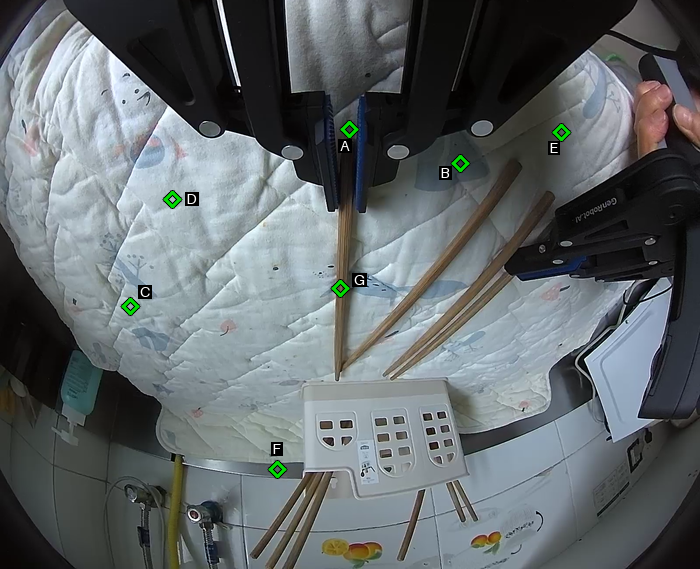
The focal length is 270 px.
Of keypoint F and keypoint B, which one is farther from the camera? Keypoint F is the more distant one.
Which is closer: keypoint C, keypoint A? Keypoint A is closer to the camera.
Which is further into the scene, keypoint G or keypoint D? Keypoint G, I'd say.
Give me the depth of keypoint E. 4.0 inches or so.
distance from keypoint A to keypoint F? 18.6 inches
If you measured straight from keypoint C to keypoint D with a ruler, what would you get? Straight line: 4.9 inches.
